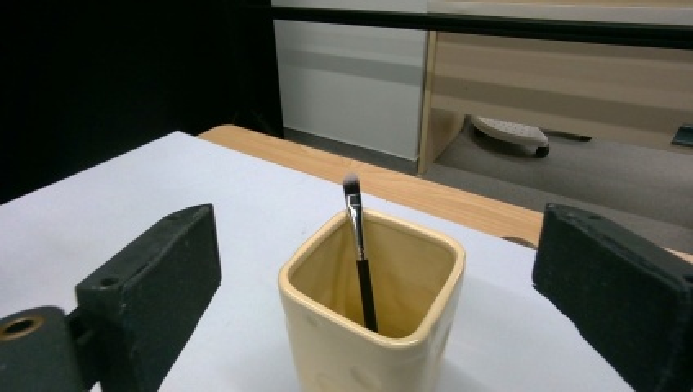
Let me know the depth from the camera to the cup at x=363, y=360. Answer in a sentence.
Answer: The cup at x=363, y=360 appears at a camera distance of 158mm.
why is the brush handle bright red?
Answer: It isn't, the handle is black.
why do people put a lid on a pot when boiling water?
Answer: The lid traps heat so the water boils faster.
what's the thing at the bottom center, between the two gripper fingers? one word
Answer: Cup
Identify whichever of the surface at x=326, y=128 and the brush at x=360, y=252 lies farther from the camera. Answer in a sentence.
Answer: For the surface at x=326, y=128 versus the brush at x=360, y=252, the deeper object is the surface at x=326, y=128.
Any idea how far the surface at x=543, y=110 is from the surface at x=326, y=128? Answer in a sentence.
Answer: The distance separating the surface at x=543, y=110 and the surface at x=326, y=128 is roughly 953mm.
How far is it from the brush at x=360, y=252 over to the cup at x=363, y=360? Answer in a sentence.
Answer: Measured point to point, the brush at x=360, y=252 and the cup at x=363, y=360 are 69mm apart.
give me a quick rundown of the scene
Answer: A cream cup with a brush standing in it sits on a white surface with a wood-look edge, seen between two dark gripper fingers. Behind it there's a gray floor, some pale panels and part of a wheeled base.
